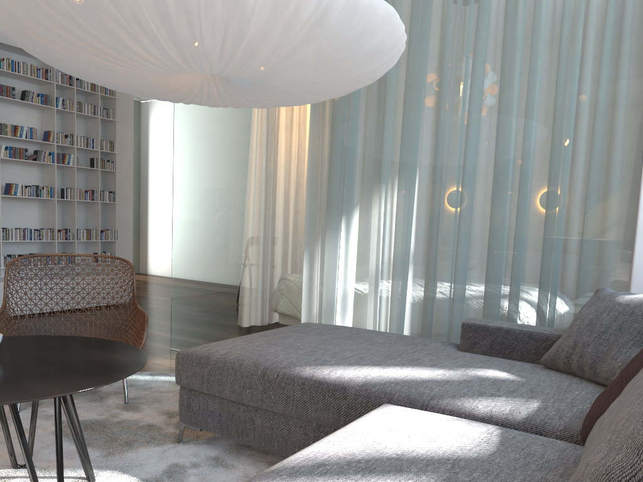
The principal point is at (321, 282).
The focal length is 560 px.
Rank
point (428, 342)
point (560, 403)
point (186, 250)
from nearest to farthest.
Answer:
point (560, 403), point (428, 342), point (186, 250)

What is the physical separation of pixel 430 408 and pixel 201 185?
2550 millimetres

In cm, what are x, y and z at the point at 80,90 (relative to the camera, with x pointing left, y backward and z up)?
(235, -543, 188)

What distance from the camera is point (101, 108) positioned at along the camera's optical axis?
560cm

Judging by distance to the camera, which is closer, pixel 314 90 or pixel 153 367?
pixel 314 90

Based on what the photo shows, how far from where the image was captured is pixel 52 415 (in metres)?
2.58

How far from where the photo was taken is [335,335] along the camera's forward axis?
2564 millimetres

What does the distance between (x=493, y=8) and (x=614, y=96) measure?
0.71m

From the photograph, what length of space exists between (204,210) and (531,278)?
216 centimetres

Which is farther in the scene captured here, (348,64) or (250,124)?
(250,124)

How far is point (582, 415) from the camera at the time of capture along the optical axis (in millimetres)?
1604

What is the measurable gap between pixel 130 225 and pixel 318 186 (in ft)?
12.2

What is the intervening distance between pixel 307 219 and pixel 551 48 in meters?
1.53

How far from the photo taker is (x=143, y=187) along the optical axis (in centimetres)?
899

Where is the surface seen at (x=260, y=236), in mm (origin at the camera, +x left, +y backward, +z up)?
(381, -3494, 288)

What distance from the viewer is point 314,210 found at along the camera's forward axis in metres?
3.26

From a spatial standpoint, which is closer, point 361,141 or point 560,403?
point 560,403

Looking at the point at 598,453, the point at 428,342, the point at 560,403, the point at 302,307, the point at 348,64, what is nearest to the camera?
the point at 598,453

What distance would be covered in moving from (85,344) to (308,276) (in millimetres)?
1513

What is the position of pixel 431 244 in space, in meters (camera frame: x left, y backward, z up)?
(-0.57, -2.88, 0.20)

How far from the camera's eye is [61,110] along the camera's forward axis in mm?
5255

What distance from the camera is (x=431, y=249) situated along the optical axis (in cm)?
288

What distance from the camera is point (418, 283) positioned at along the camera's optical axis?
9.62 feet
